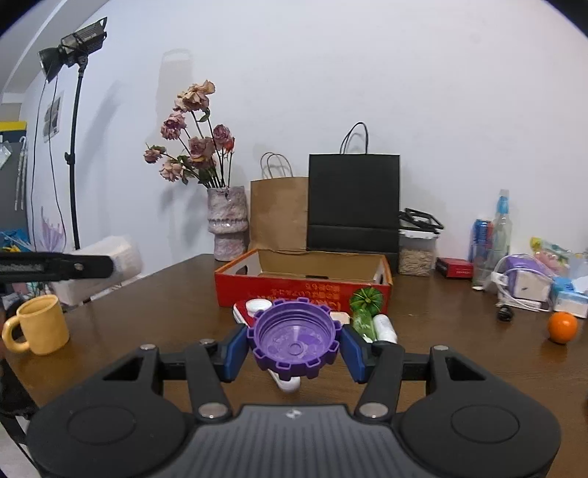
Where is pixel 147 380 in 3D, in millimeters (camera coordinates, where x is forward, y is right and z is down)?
(66, -43, 33)

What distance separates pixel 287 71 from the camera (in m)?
0.74

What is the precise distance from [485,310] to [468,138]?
1.691 ft

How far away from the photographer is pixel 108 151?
3.509ft

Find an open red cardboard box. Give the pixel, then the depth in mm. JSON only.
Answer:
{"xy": [305, 283], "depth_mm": 465}

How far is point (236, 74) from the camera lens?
2.592 feet

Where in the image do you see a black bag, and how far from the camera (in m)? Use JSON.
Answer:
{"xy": [353, 202], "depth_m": 0.698}

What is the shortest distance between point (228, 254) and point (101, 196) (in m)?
0.93

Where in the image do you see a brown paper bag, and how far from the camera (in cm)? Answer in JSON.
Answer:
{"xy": [279, 213], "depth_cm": 81.5}

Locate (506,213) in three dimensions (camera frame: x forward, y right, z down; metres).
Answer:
(0.612, 0.615, -0.153)

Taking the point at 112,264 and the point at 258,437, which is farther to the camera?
the point at 112,264

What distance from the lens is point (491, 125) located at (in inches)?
23.24

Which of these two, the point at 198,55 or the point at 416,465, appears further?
the point at 198,55

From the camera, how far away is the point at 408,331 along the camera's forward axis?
0.42 m

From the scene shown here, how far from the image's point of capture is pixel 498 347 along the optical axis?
0.34 metres

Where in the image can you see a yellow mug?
(39, 324)

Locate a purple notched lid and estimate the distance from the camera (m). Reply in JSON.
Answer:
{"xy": [294, 340], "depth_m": 0.137}

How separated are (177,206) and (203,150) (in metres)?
0.39

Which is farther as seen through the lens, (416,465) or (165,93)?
(165,93)

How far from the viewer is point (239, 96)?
811 mm

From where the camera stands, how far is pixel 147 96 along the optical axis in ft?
3.03

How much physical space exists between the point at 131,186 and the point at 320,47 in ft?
3.25
